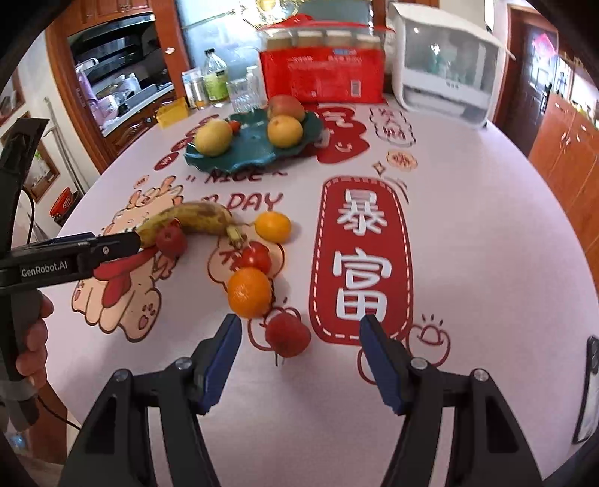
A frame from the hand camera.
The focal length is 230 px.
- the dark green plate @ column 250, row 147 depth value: 338 mm
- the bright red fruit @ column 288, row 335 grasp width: 32 mm
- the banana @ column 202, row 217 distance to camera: 224 mm
